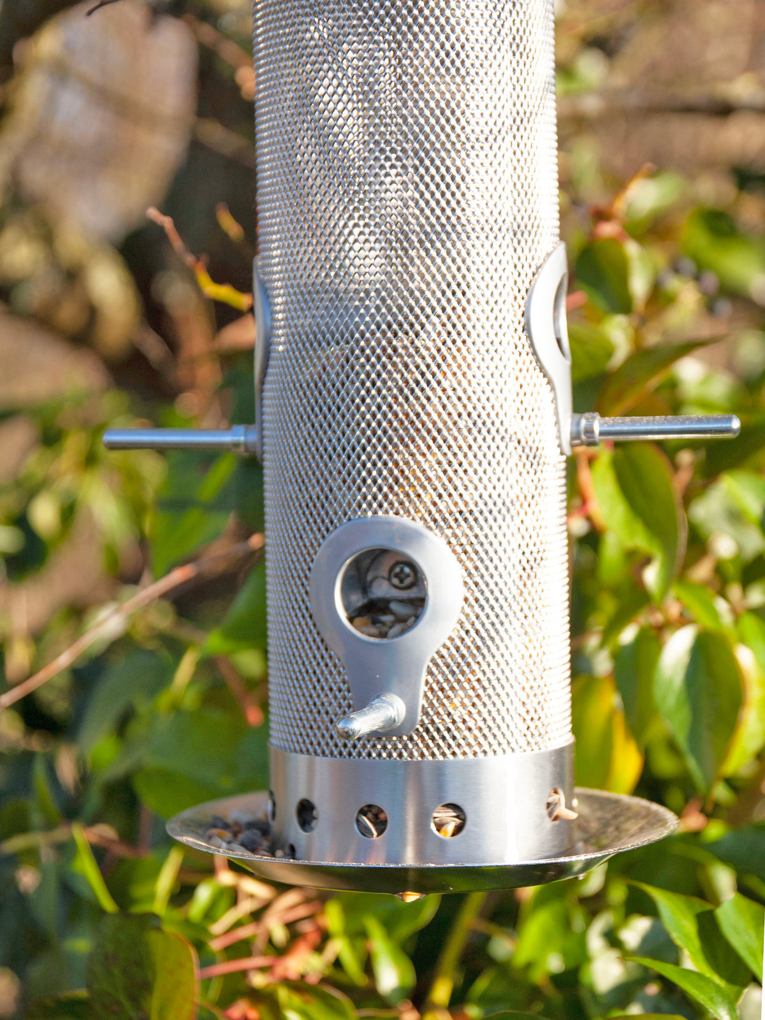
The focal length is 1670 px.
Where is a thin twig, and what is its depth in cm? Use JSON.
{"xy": [199, 265], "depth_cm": 51.2}
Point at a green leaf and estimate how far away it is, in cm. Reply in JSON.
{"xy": [699, 699], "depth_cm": 47.0}
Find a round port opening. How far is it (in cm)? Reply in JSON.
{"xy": [382, 594], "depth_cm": 42.3}
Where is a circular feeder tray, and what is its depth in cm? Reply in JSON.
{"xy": [591, 850], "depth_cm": 43.0}
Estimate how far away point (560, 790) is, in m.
0.43
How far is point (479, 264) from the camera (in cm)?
41.8
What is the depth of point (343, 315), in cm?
42.3
